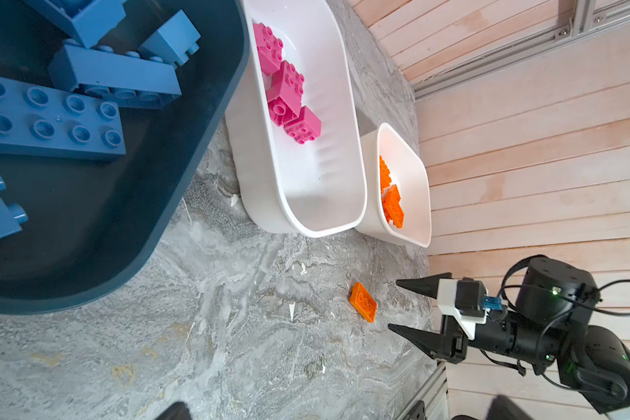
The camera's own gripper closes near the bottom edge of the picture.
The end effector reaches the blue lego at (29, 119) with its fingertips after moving 16 centimetres left, 7 centimetres up and 11 centimetres forward.
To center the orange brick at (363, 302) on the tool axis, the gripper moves 4 centimetres right and 20 centimetres down.
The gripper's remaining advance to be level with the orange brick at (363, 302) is 31 centimetres.
